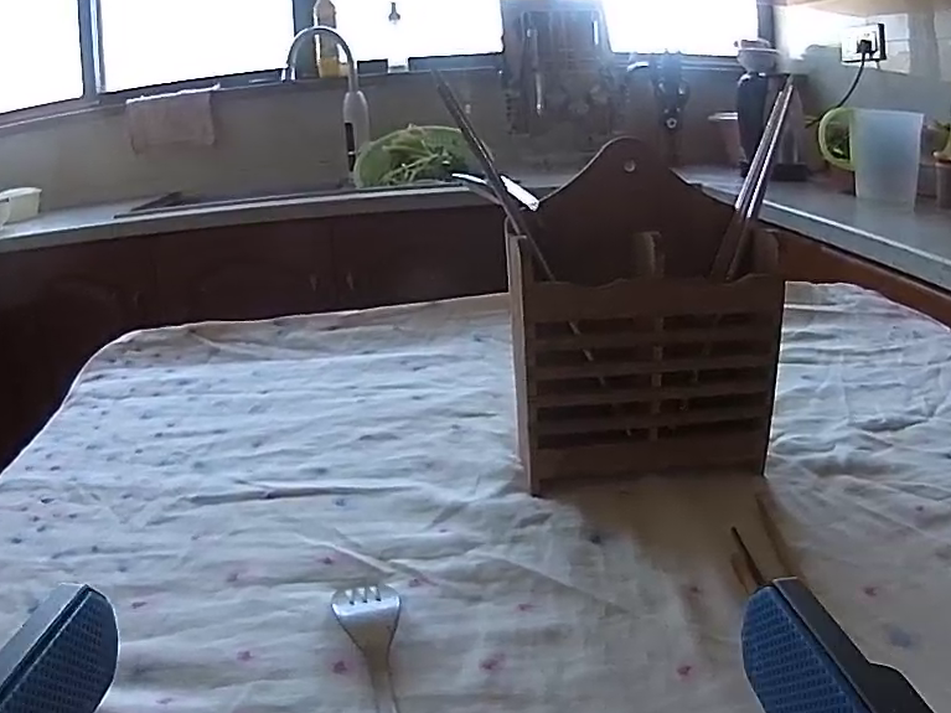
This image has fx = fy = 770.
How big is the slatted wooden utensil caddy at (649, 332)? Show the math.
True size ≈ 19.0 cm
Opposite edges: (638, 141), (658, 472)
Apparent size = √((658 − 638)² + (472 − 141)²) = 332 px
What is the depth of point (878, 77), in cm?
147.1
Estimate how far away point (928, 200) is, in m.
1.109
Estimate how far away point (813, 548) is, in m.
0.330
